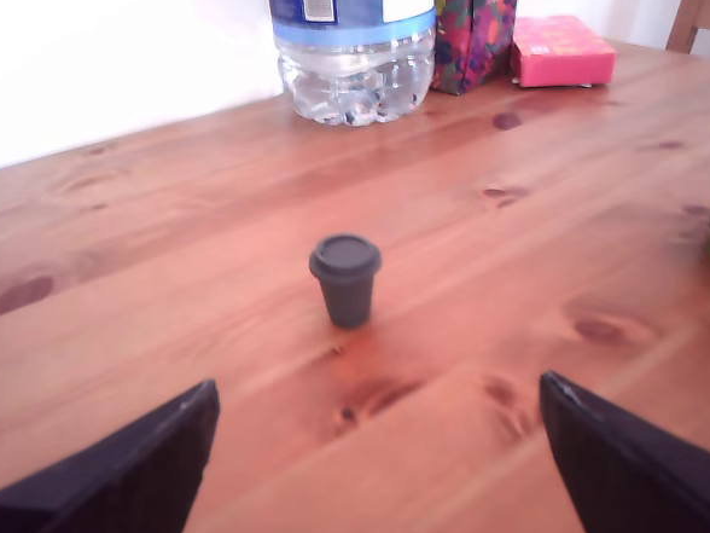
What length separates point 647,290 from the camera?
0.30m

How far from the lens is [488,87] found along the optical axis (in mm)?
582

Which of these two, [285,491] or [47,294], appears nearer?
[285,491]

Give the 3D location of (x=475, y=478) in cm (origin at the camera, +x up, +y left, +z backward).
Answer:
(-8.2, -4.7, -21.2)

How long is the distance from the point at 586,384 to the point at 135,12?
0.47 m

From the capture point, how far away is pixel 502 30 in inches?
22.51

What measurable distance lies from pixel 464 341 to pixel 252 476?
12.0 centimetres

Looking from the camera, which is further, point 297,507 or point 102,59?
point 102,59

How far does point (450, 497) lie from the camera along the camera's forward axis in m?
0.21

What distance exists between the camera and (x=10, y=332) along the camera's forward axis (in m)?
0.30

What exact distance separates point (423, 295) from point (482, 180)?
14.6 cm

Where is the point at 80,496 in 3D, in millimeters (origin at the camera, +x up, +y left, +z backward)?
(-33, 40, -79)

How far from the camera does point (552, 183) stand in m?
0.40

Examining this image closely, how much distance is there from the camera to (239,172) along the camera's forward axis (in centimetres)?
44.9

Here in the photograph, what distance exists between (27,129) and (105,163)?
0.08m

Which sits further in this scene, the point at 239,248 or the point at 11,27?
the point at 11,27

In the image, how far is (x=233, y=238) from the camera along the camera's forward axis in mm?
365
